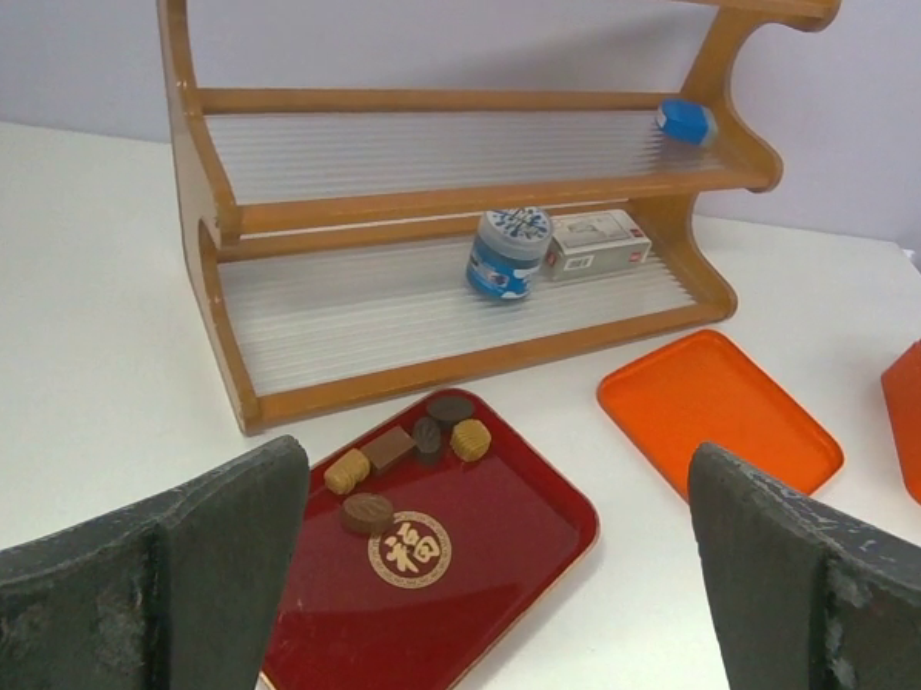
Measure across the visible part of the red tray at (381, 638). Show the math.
Physical span ≈ 23.8 cm
Edges: (273, 689), (521, 437)
Span in the image = sqrt((521 - 273)^2 + (689 - 437)^2) = 354 px
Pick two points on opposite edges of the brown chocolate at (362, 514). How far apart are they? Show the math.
Physical span ≈ 3.3 cm
Edges: (342, 514), (393, 514)
Span in the image = 393 - 342 = 51 px
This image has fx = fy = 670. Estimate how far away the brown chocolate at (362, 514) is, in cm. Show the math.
Distance from the camera = focal length * physical span / span in the image = 670 * 3.3 / 51 = 43.4 cm
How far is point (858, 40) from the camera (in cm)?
70.1
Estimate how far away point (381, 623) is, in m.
0.412
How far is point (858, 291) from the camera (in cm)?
83.2
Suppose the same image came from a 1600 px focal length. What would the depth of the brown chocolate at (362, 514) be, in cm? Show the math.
Distance from the camera = focal length * physical span / span in the image = 1600 * 3.3 / 51 = 103.5 cm
